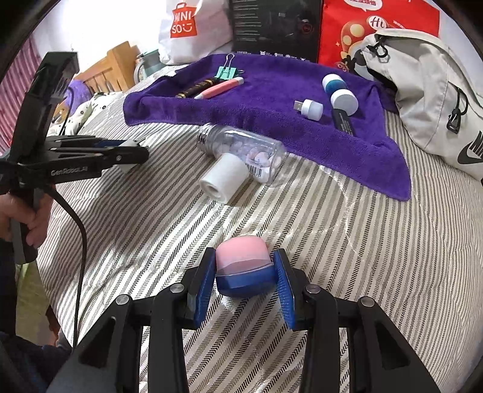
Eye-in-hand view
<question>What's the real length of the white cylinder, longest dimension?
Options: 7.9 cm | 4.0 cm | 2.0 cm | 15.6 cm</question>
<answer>4.0 cm</answer>
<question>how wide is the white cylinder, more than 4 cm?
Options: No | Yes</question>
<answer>No</answer>
